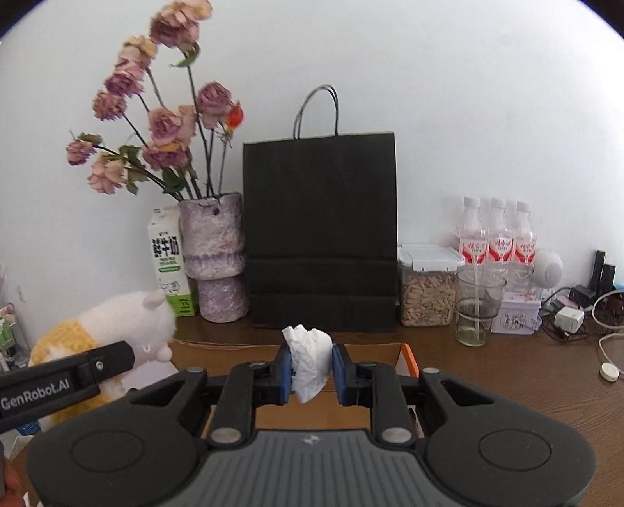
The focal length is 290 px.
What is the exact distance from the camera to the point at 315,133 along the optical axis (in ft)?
1.63

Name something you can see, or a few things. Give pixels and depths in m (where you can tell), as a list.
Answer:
- brown wooden worktop (526, 390): 0.298 m
- black paper bag (319, 230): 0.469 m
- clear lidded jar (427, 285)
- crumpled white tissue (309, 361): 0.124 m
- mottled purple vase (216, 257): 0.504 m
- glass tumbler (478, 309)

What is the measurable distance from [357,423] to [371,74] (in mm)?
587

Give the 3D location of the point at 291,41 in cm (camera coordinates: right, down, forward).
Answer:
(-4.3, -49.5, 44.4)

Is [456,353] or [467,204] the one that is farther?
[467,204]

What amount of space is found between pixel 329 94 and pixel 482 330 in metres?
0.50

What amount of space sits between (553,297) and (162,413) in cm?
71.6

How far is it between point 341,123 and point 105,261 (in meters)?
0.75

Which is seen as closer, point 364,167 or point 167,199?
point 364,167

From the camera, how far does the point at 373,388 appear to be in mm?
80

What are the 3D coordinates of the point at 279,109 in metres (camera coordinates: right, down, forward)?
(-0.067, -0.343, 0.502)

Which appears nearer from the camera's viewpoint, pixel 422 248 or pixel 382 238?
pixel 382 238

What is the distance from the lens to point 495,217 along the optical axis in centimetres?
47.5

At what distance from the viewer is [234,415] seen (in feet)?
0.21

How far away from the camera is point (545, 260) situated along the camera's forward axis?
0.46m

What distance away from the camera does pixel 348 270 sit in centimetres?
47.8

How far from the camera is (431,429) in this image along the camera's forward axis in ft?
0.23

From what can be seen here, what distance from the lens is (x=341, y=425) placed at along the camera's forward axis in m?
0.30
